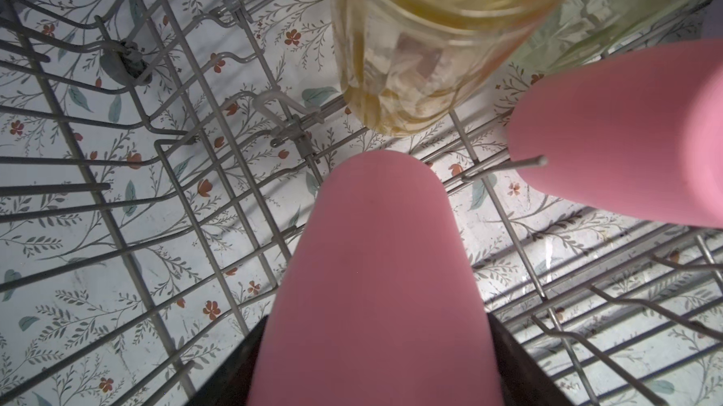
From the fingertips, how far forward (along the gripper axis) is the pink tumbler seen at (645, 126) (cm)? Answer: 3.1 centimetres.
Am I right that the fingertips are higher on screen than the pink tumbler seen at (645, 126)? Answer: No.
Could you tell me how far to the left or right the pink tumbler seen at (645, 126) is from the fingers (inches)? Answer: 3.8 inches right.
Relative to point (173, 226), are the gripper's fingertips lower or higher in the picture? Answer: Lower.
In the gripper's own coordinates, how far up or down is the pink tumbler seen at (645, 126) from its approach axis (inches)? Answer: 2.3 inches up.
